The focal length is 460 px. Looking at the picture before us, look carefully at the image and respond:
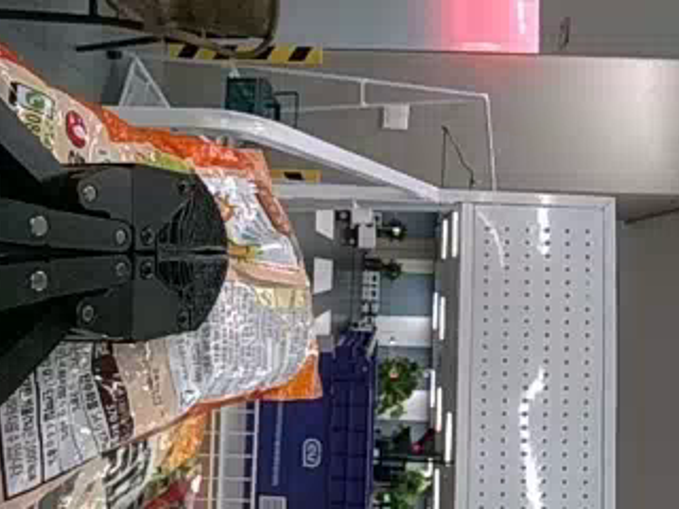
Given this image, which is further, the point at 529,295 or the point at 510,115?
the point at 510,115

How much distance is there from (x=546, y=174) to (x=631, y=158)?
0.414 metres

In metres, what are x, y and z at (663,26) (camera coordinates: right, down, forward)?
(1.960, -1.387, 2.584)

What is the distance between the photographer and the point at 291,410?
1213 mm

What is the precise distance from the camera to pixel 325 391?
47.11 inches

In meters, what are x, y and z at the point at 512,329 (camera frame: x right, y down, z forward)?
(0.211, 0.092, 0.543)

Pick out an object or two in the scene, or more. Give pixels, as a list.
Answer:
- orange snack bag (251,327)

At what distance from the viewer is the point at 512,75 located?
2196mm

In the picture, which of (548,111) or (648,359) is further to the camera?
(648,359)

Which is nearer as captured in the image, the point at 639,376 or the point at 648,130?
the point at 648,130

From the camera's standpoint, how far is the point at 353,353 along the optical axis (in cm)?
118.9

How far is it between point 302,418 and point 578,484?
2.589 ft

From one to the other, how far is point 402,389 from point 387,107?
6978 mm

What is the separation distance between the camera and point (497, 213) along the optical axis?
55.5 centimetres

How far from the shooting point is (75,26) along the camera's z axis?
1.753m

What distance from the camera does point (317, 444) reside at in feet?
3.928

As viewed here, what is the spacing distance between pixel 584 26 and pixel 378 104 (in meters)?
2.599

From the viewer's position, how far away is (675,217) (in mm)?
2310
